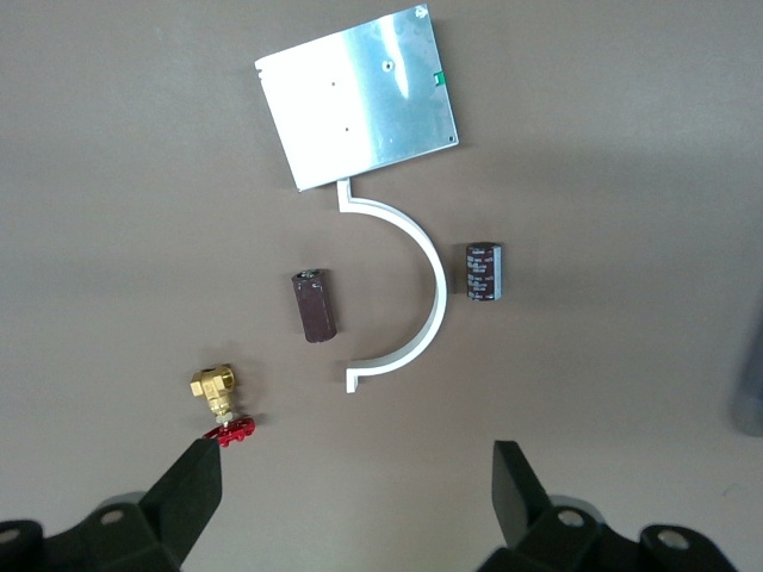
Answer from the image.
true length of the electrolytic capacitor @ (482, 273) ... 5.0 centimetres
the electrolytic capacitor @ (482, 273) width (real) ... 3.0 centimetres
the electrolytic capacitor @ (482, 273) distance to camera ... 39.2 centimetres
